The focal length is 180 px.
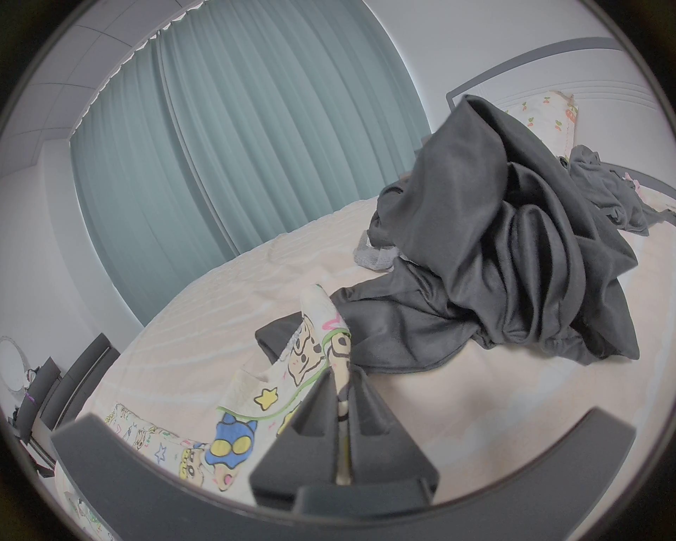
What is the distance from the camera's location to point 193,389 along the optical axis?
165 mm

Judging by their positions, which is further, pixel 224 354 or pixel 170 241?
pixel 170 241

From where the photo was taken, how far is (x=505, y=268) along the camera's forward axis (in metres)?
0.078

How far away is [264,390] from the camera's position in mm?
111

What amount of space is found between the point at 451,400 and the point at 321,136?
53.49 inches

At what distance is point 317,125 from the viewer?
3.262 feet

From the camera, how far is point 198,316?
398 mm

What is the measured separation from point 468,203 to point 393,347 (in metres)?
0.100

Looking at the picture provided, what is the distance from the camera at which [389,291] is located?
0.481ft

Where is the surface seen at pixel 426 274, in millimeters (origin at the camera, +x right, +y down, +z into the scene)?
(68, 2, 131)

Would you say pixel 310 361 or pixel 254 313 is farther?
pixel 254 313

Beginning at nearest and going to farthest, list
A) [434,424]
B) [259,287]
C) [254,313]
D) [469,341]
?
[434,424] < [469,341] < [254,313] < [259,287]

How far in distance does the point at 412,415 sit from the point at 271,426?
3.26 inches

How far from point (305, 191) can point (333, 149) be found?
1.126 feet

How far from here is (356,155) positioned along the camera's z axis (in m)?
1.109

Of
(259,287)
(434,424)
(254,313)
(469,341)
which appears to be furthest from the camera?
(259,287)

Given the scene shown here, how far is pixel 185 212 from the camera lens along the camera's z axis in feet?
3.566

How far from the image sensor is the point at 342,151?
1.087 meters

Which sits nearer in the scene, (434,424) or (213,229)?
(434,424)

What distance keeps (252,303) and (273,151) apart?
1.135 m

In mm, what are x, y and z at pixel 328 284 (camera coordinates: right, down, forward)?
(-12, 18, 253)

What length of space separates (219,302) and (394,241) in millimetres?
448

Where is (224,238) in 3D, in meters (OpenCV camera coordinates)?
(-0.836, -0.244, 1.208)
